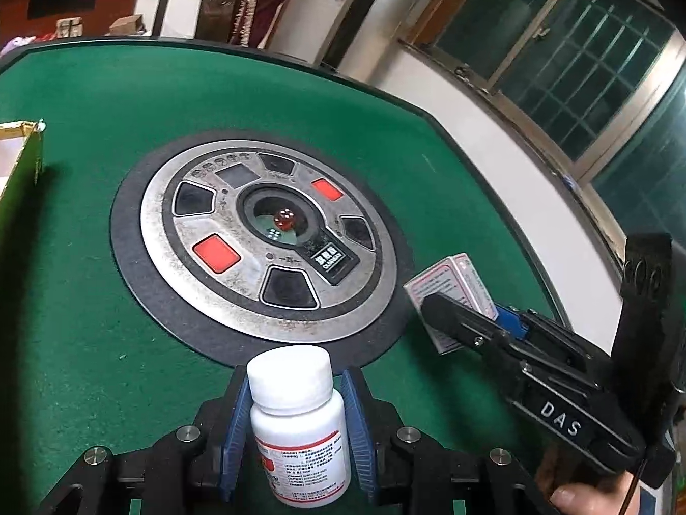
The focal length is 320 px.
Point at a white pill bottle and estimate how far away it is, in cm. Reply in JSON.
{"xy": [297, 427], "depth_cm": 8.9}
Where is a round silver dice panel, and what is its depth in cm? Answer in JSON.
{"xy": [260, 249], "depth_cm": 18.5}
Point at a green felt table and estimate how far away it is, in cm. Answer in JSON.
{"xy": [59, 376], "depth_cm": 10.7}
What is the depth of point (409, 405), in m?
0.170
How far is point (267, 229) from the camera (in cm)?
19.6
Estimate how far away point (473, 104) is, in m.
1.032
